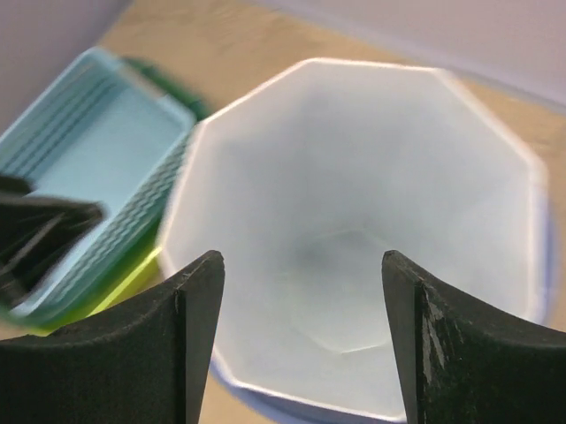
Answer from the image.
Input: depth from camera for the basket seen at (76, 132)
[1] 59.4 centimetres
[2] 110.1 centimetres
[3] 203.9 centimetres
Output: 1
Input: What depth does the camera see the white bin seen at (350, 169) at?
[1] 56.1 centimetres
[2] 37.5 centimetres
[3] 84.0 centimetres
[4] 25.0 centimetres
Output: 2
Input: Distance from camera: which is greater, the spot at pixel (419, 127) or the spot at pixel (503, 219)?
[1] the spot at pixel (503, 219)
[2] the spot at pixel (419, 127)
Output: 2
